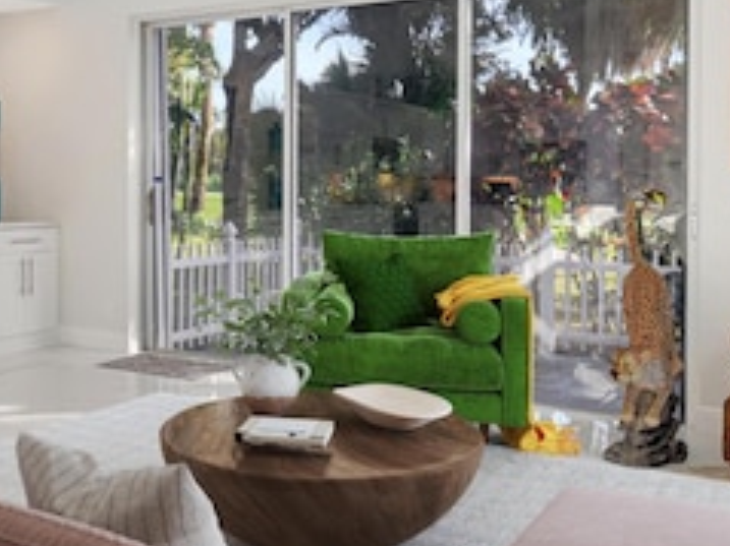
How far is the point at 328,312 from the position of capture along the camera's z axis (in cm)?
428

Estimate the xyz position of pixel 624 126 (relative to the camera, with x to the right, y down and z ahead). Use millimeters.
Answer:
(1260, -733, 4817)

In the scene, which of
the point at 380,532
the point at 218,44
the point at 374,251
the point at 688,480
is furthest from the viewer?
the point at 218,44

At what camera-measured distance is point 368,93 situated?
565cm

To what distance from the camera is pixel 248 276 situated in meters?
6.24

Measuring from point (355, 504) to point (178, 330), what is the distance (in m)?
4.07

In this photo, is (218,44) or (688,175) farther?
(218,44)

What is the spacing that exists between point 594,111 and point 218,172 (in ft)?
8.30

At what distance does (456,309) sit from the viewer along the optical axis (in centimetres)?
444

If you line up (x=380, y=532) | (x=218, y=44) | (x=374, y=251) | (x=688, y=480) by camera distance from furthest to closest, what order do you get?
(x=218, y=44), (x=374, y=251), (x=688, y=480), (x=380, y=532)

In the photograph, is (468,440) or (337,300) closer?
(468,440)

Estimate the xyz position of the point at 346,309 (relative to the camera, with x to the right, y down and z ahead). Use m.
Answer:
(-0.09, 0.15, 4.44)

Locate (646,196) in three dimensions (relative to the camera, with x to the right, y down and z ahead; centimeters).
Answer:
(128, -37, 456)

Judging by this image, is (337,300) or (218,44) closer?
(337,300)

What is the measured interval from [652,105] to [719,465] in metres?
1.67

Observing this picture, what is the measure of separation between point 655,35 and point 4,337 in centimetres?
438

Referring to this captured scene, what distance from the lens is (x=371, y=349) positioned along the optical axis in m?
4.38

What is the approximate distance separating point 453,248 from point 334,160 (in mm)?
1300

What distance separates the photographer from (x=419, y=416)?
3114 mm

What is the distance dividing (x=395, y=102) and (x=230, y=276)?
65.8 inches

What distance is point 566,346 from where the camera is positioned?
5136 mm

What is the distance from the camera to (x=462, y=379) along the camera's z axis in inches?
170

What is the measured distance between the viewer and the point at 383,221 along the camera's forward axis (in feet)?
18.6
